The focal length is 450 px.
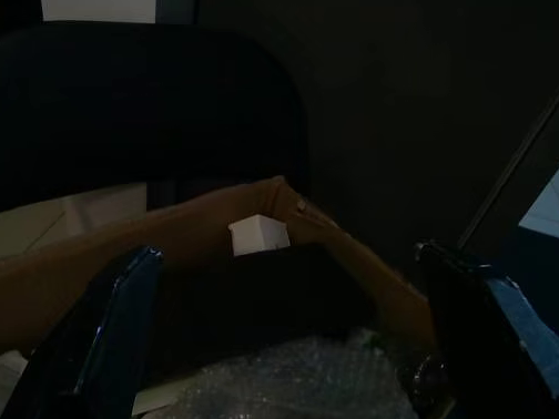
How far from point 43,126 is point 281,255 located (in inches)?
10.98

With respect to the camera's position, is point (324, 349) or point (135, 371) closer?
point (135, 371)

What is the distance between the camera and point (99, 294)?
0.082 metres

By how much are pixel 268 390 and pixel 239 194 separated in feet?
0.886

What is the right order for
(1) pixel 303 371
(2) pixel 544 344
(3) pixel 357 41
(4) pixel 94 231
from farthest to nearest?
(3) pixel 357 41 → (4) pixel 94 231 → (1) pixel 303 371 → (2) pixel 544 344

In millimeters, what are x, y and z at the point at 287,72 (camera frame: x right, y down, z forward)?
(12, -193, 635)

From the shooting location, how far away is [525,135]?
62.3 centimetres

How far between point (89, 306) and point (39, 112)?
0.431 meters

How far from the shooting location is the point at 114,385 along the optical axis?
0.247 ft

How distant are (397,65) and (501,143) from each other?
183 mm

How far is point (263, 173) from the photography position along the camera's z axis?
1.909ft

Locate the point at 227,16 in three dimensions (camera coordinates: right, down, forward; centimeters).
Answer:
(-7.1, -26.8, 61.8)

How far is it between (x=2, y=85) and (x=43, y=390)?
1.469ft

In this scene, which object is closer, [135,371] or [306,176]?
[135,371]

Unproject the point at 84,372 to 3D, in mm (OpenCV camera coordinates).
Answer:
(-29, 24, 67)

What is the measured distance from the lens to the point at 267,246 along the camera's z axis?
1.705ft

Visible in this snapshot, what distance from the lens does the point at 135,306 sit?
90mm

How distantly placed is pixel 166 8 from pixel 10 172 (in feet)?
0.876

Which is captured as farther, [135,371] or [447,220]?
[447,220]

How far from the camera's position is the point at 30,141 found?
43.8 cm

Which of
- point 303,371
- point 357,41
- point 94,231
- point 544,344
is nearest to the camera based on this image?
point 544,344

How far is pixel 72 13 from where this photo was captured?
528 mm

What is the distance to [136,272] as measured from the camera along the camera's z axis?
92mm
